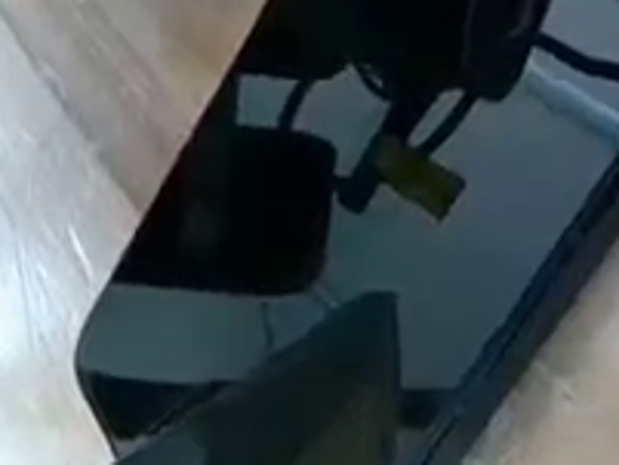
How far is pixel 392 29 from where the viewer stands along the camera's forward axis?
0.14m

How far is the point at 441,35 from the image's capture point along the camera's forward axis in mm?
138

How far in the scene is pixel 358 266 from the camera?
0.473ft

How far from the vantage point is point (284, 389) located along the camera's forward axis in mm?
79

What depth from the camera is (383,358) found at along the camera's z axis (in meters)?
0.09

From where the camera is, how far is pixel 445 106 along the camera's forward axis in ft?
0.45

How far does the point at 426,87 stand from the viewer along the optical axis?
13.9 cm

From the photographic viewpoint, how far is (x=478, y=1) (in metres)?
0.13

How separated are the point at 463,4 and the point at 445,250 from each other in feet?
0.11

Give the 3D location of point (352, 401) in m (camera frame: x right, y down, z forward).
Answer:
(0.004, 0.013, 0.080)

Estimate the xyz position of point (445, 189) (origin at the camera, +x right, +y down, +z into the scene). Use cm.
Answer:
(1.9, -0.6, 13.5)

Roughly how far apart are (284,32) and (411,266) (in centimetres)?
4.8

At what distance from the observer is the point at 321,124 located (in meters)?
0.15

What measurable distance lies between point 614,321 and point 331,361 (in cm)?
5.2

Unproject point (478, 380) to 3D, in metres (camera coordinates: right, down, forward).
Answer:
(0.022, 0.019, 0.129)
